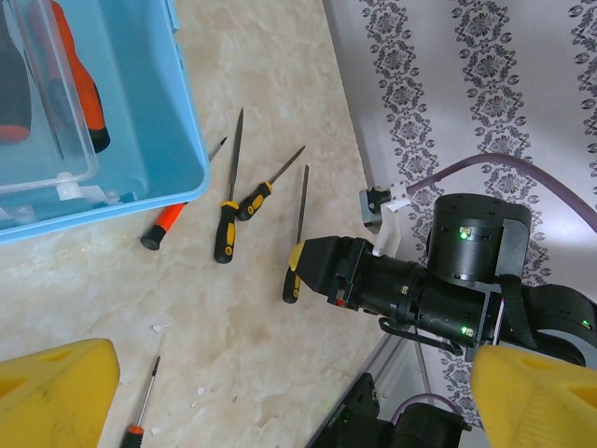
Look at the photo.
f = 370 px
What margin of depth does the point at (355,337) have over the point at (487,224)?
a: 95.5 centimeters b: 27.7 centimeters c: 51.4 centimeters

b: 27.7 centimeters

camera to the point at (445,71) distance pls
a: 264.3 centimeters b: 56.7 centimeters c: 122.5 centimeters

b: 56.7 centimeters

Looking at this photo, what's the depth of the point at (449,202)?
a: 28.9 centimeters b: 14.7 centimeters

a: 28.9 centimeters

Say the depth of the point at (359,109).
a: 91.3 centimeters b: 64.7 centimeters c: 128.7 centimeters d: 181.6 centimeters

b: 64.7 centimeters

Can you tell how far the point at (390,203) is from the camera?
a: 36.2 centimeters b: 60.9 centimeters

a: 36.2 centimeters

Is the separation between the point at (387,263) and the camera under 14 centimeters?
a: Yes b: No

b: No

